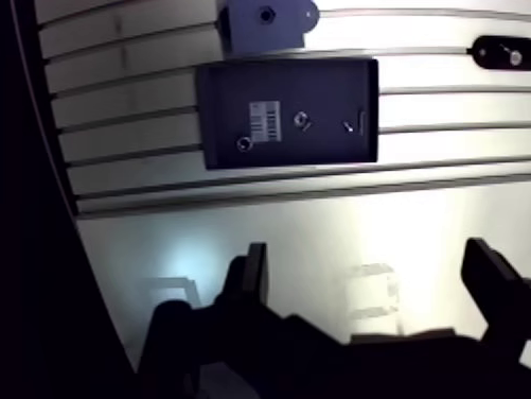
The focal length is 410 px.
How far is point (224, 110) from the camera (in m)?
0.480
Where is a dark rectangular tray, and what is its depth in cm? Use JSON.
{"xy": [325, 90], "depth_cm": 47.3}
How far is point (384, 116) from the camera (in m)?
0.493
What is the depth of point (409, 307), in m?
0.599
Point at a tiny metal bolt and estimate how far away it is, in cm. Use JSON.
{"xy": [300, 120], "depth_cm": 48.7}
